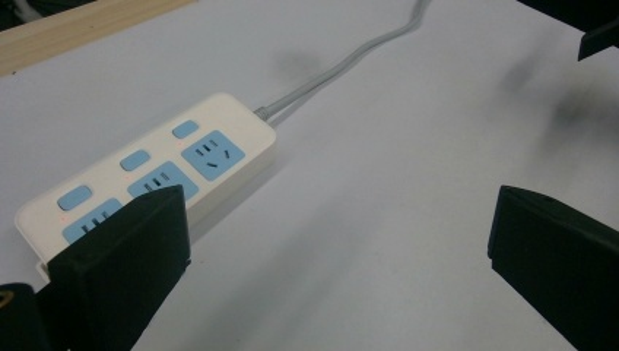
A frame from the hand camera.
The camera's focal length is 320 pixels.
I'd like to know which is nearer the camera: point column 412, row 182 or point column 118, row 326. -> point column 118, row 326
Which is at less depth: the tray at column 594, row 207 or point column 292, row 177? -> not in this picture
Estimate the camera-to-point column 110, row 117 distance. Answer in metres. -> 0.271
